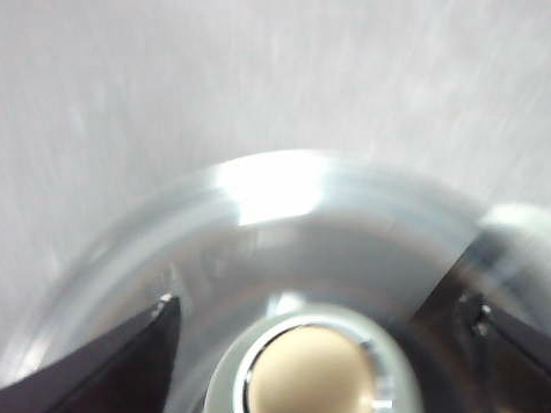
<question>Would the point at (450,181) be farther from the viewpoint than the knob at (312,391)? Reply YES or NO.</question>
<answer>YES</answer>
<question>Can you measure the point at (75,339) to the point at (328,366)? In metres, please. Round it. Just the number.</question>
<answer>0.13</answer>
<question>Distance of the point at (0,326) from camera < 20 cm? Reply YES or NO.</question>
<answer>NO</answer>
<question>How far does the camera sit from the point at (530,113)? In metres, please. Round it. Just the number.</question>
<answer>0.45</answer>
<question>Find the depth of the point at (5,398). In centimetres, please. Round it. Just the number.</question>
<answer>9</answer>
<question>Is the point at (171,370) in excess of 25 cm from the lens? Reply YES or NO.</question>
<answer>NO</answer>
